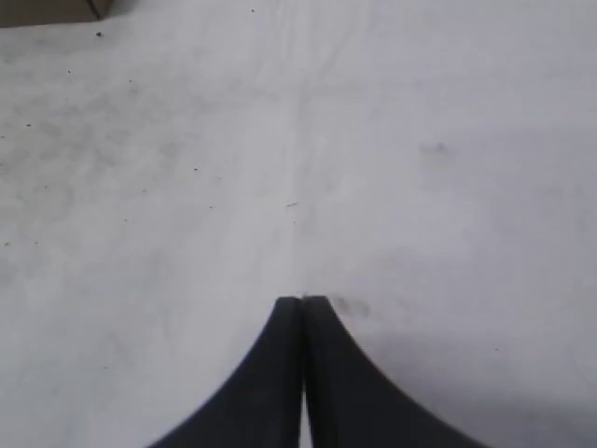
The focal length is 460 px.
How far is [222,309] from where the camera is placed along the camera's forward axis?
179mm

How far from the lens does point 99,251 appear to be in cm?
20.0

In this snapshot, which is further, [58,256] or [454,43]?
[454,43]

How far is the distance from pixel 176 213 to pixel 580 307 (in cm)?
16.2

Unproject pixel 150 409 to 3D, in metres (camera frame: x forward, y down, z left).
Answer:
(0.164, 0.073, 0.053)

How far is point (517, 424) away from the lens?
14.6 cm

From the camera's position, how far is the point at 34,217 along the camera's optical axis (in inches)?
8.45

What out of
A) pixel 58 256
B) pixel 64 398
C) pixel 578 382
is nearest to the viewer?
pixel 578 382

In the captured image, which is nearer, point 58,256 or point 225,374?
point 225,374

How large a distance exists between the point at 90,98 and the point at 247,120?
0.305 ft

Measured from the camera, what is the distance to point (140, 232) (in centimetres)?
20.2

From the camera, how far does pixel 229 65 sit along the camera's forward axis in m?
0.25

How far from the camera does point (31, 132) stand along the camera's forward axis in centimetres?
24.4

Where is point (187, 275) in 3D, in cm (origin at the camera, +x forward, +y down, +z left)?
(18.9, 3.0, 4.5)

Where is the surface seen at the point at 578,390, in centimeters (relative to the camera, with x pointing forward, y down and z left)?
(14.8, 6.0, -9.0)

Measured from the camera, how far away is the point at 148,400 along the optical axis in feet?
0.54

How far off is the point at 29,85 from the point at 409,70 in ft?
0.70

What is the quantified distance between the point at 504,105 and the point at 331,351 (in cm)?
16.7

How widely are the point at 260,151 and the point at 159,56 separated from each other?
9.6 centimetres

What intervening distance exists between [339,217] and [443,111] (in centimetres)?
7.3

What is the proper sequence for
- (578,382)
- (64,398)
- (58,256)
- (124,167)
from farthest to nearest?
1. (124,167)
2. (58,256)
3. (64,398)
4. (578,382)

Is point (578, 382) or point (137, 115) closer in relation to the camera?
point (578, 382)

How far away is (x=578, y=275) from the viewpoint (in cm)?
16.6
